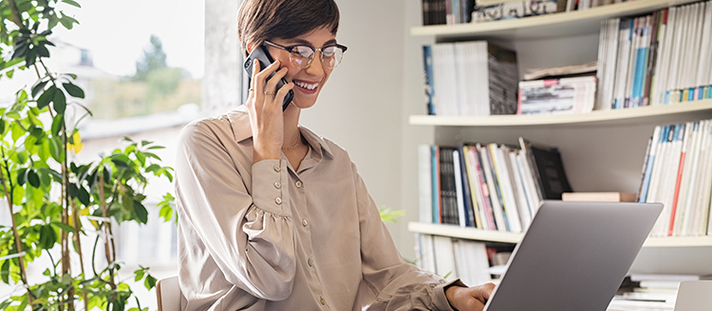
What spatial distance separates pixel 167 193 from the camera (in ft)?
5.31

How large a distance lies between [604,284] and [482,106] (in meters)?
1.27

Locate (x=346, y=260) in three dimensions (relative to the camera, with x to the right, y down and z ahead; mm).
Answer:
(-22, 232, 1339)

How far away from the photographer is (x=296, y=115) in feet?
4.56

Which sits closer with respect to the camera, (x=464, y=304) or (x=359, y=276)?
(x=464, y=304)

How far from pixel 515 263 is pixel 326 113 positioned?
1560 mm

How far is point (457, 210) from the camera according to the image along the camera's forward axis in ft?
7.39

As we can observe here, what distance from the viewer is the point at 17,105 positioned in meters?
1.31

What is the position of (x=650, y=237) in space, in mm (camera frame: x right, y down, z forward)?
(914, 253, 1869)

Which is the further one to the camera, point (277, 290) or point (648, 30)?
point (648, 30)

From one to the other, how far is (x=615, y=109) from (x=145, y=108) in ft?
5.26

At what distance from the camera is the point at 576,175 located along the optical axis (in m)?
2.27

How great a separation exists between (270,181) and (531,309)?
53 centimetres

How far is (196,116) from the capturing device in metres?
2.16

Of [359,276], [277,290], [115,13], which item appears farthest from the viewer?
[115,13]

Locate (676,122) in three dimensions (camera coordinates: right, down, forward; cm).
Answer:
(108, -11, 204)

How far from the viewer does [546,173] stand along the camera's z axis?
2152mm

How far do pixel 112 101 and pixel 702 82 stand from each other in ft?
6.12

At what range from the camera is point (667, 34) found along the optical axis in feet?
6.27

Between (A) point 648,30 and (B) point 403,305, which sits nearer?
(B) point 403,305

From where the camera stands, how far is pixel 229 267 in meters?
1.11

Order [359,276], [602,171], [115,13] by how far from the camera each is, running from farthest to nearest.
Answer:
1. [602,171]
2. [115,13]
3. [359,276]

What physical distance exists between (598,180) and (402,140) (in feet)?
2.58
